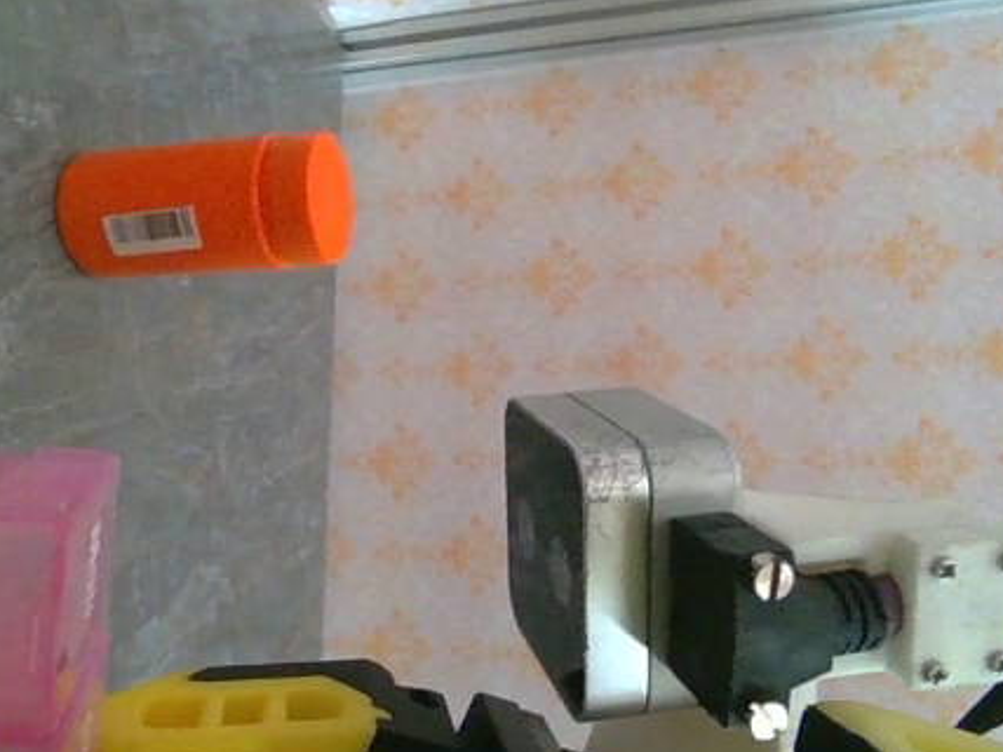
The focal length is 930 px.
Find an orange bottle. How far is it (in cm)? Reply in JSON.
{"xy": [261, 203], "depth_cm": 34.2}
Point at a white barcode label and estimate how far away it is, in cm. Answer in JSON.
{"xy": [156, 231], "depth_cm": 35.6}
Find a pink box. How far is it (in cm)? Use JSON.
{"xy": [1, 591], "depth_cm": 10.6}
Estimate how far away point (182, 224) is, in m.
0.35
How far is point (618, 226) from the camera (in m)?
0.70
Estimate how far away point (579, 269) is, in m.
0.70
